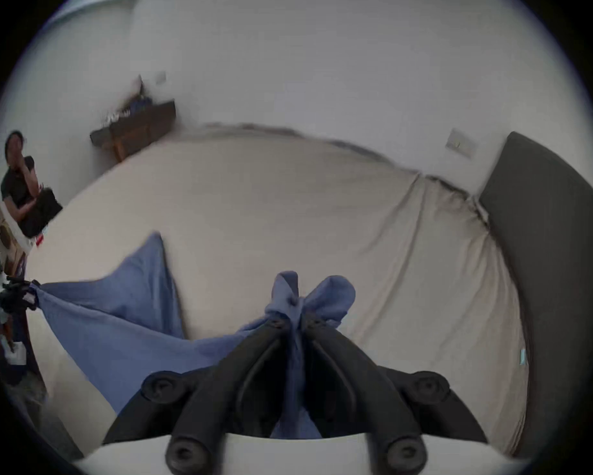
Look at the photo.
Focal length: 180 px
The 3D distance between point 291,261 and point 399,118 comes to 886 mm.
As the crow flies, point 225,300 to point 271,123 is 1054 mm.
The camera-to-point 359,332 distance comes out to 265 mm.
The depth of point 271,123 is 969 mm.
